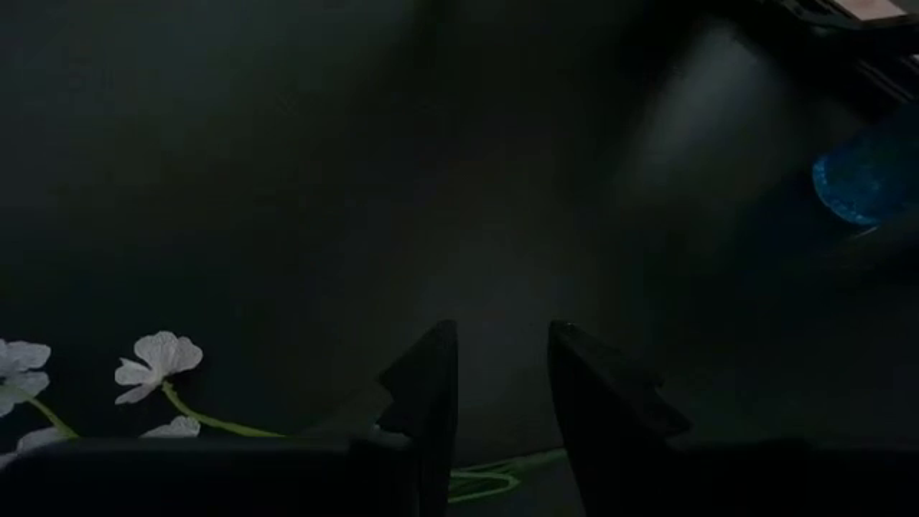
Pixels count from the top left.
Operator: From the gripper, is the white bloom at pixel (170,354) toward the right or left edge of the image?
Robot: Left.
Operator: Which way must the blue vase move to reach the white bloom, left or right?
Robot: Left.
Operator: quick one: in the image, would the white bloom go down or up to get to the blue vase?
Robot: Up.
